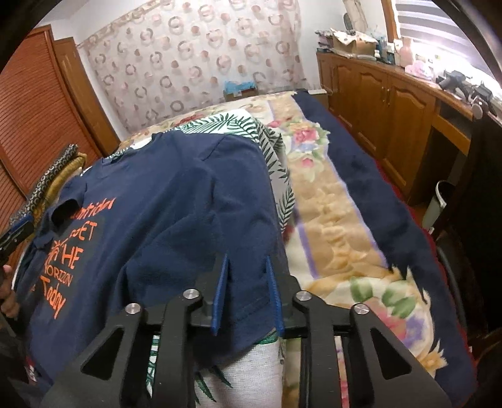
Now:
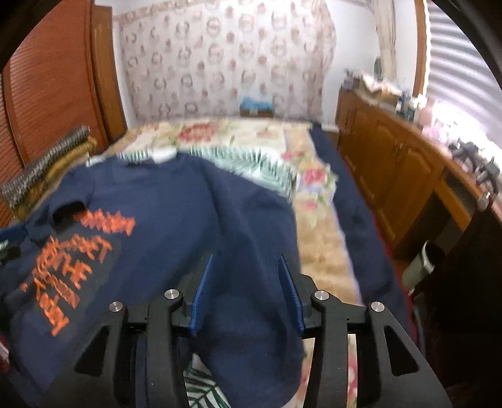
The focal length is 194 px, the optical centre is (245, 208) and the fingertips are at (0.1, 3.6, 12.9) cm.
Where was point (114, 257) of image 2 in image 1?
[100, 231]
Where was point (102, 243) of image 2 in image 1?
[89, 223]
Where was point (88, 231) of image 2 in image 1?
[81, 222]
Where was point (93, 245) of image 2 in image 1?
[82, 228]
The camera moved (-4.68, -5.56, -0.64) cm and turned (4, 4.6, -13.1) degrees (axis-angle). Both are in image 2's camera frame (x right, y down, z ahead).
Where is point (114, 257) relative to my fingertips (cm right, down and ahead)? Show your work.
Same point in image 1: (100, 231)
Lens distortion: too large to triangulate
Depth ≈ 17.3 cm
Right of the camera ≈ -14.4 cm
Down from the camera ≈ 5.4 cm
From the fingertips = (right, down, depth) - fingertips = (-14.4, 5.4, 17.3) - (0.1, 3.6, 12.9) = (-14.5, 1.8, 4.4) cm
Between the fingers? no
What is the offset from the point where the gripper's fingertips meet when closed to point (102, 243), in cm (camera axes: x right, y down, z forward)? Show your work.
Same point in image 1: (89, 223)
Lens distortion: too large to triangulate
Depth ≈ 18.1 cm
Right of the camera ≈ -16.9 cm
Down from the camera ≈ 4.1 cm
From the fingertips = (right, down, depth) - fingertips = (-16.9, 4.1, 18.1) - (0.1, 3.6, 12.9) = (-17.0, 0.5, 5.2) cm
Between the fingers? no
